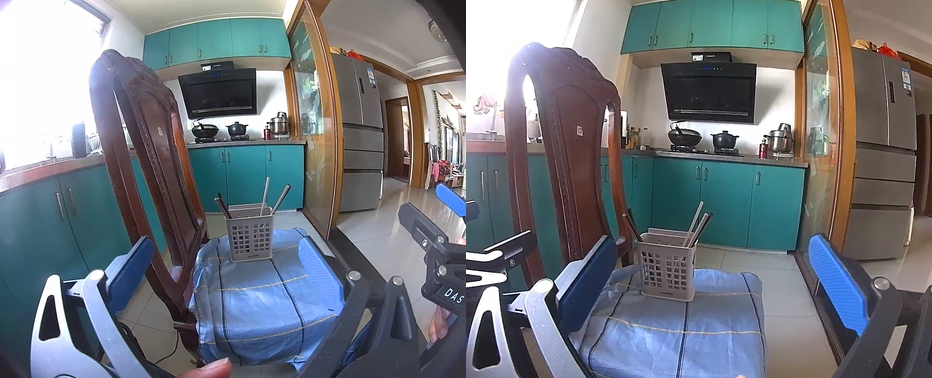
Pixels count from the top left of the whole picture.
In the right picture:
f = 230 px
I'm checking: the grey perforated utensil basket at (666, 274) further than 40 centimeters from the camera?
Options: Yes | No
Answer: Yes
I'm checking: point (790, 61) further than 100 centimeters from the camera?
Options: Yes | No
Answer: Yes
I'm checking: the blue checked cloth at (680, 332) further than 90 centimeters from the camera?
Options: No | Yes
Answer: No
